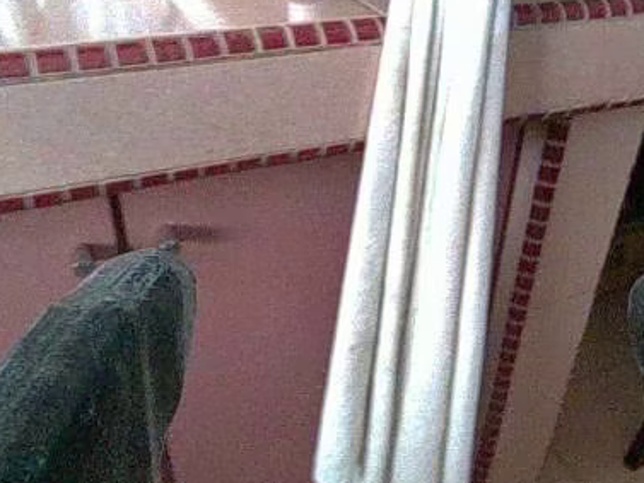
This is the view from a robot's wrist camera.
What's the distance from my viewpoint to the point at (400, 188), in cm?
42.7 cm
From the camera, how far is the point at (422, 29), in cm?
37.6 cm
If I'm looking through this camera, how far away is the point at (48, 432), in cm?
6.2 cm
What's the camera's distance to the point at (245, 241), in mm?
511 mm
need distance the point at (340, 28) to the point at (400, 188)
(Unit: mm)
102 mm
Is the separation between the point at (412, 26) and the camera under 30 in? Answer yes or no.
yes
